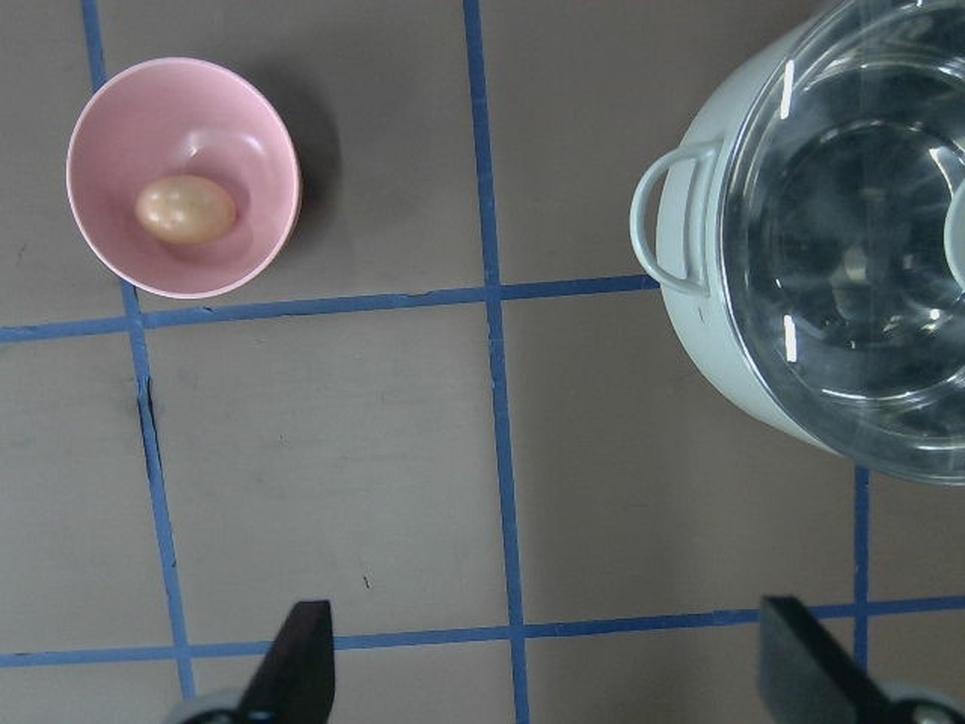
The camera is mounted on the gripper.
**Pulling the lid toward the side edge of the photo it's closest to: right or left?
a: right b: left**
a

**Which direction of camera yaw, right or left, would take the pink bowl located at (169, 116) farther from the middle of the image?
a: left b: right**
b

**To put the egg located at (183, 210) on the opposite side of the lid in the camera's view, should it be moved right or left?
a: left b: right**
b

